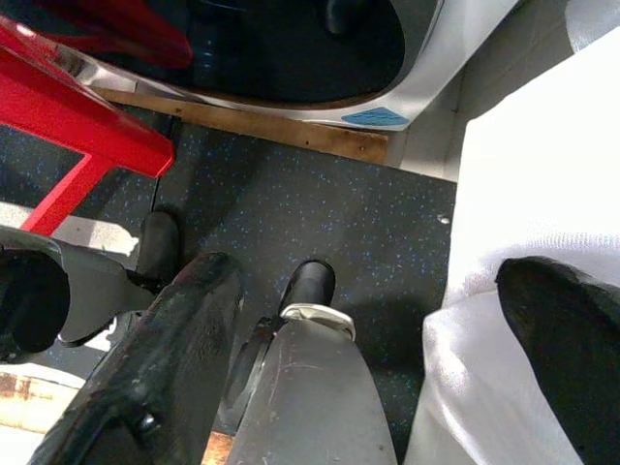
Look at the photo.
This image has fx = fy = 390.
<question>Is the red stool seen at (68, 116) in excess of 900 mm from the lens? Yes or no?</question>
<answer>No</answer>
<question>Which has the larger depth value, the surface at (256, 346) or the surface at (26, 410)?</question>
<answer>surface at (26, 410)</answer>
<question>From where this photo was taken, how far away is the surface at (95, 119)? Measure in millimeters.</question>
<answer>470</answer>
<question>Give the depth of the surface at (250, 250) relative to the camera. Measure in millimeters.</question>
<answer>630</answer>
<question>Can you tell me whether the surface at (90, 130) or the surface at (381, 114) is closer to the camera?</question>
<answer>surface at (90, 130)</answer>
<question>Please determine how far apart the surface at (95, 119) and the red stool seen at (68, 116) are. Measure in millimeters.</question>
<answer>37</answer>
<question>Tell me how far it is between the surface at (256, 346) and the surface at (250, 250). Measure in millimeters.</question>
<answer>386</answer>
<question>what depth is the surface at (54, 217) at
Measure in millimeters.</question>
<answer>514</answer>
